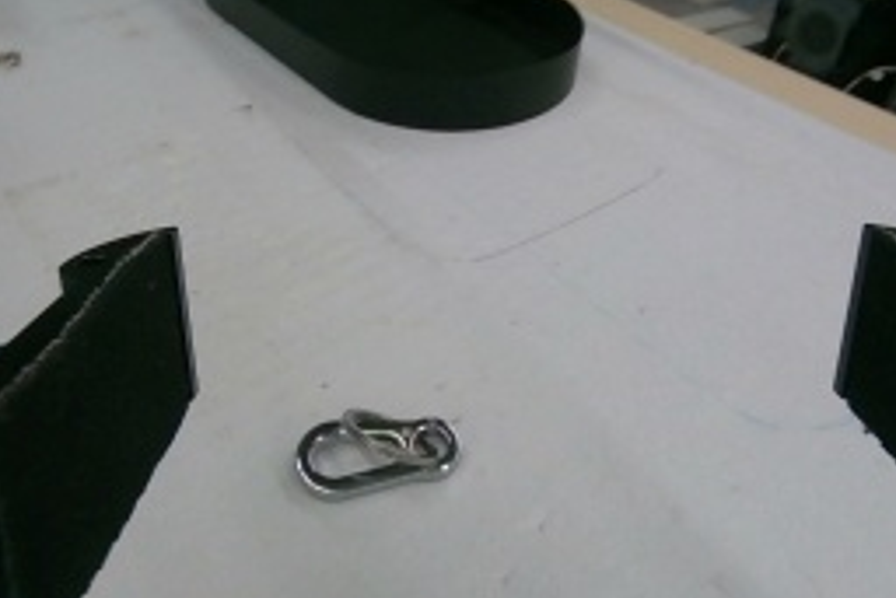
[request] What is the real-world size of the clip near (x=376, y=452) at its longest?
[reply] 4.6 cm
[request] What's the depth of the clip near (x=376, y=452) in this frame?
[reply] 22.9 cm
